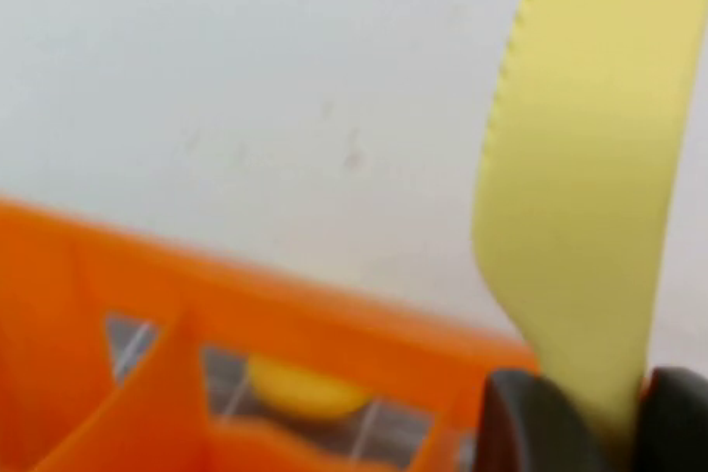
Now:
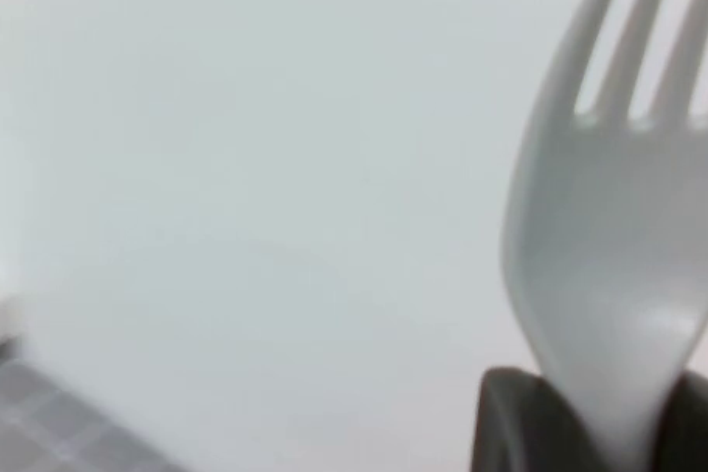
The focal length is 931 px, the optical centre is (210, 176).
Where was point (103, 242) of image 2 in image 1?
out of view
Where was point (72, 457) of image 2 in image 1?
out of view
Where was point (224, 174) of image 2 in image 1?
out of view
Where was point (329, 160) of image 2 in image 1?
out of view
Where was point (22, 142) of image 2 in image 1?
out of view
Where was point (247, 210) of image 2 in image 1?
out of view
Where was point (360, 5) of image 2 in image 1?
out of view
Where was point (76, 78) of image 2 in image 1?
out of view
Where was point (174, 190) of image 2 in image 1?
out of view
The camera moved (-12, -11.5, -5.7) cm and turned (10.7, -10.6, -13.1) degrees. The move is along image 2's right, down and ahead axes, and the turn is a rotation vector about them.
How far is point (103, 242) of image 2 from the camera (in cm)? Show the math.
In image 1: out of view, so can't triangulate
Estimated depth ~ 48.1 cm
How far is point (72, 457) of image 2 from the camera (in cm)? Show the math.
In image 1: out of view, so can't triangulate
Estimated depth ~ 46.3 cm
